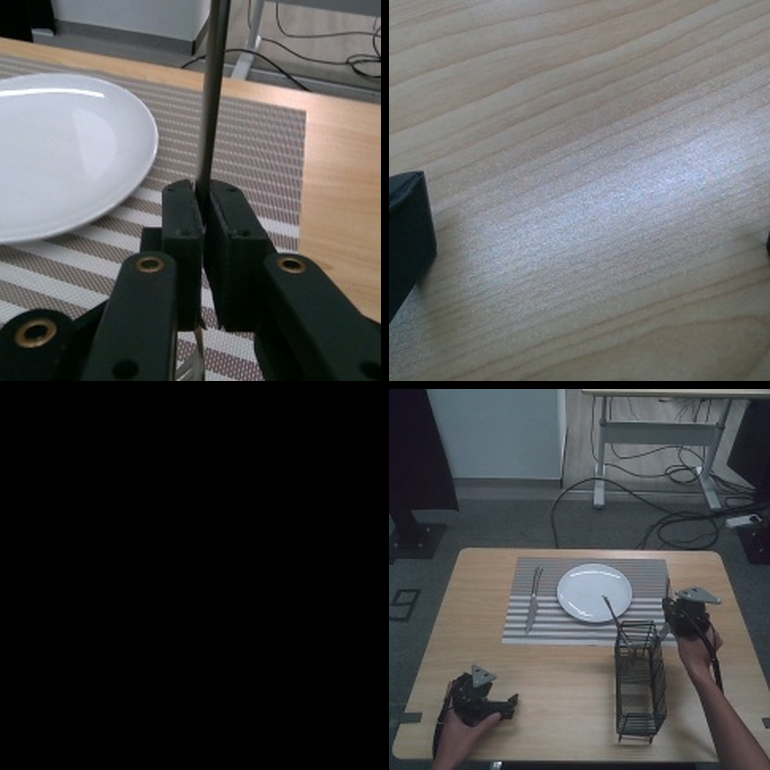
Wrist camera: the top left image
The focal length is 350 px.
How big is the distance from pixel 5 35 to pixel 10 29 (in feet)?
0.104

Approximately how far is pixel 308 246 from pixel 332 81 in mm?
1631

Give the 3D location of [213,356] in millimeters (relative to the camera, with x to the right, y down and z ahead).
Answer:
(12, 91, 188)

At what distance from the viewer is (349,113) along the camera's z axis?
35.8 cm

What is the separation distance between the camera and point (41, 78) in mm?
334

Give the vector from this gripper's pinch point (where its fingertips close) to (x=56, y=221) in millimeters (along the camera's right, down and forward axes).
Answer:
(-90, 12, 109)

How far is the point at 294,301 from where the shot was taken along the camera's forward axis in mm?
62

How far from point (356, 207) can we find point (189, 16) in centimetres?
160.9

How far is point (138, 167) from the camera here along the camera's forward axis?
261 mm

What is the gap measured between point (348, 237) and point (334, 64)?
69.79 inches

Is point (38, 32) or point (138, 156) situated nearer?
point (138, 156)

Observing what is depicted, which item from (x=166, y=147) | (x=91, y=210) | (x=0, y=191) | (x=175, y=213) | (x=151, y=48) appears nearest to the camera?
(x=175, y=213)

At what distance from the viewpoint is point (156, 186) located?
269mm

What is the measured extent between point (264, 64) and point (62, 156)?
1631 mm

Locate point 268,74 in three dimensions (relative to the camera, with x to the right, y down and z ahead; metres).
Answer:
(0.371, -0.556, 1.667)

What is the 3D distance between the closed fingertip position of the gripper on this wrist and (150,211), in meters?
0.143

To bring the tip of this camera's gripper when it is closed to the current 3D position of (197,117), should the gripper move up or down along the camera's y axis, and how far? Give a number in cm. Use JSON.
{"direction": "up", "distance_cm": 7.8}

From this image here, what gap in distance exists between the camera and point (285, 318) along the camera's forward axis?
62mm

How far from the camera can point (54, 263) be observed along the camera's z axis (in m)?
0.217

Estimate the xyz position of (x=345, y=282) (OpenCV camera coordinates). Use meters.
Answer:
(0.099, 0.059, 0.227)

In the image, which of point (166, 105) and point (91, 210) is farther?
point (166, 105)

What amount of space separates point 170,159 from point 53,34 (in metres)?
1.982

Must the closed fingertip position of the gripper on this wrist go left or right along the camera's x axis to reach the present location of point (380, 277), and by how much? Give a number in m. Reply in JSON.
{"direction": "right", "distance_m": 0.121}

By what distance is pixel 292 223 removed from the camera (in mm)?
256

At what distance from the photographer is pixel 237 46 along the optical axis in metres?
1.815

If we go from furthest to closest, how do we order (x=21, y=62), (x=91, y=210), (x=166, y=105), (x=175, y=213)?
1. (x=21, y=62)
2. (x=166, y=105)
3. (x=91, y=210)
4. (x=175, y=213)

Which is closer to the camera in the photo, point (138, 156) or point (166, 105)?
point (138, 156)
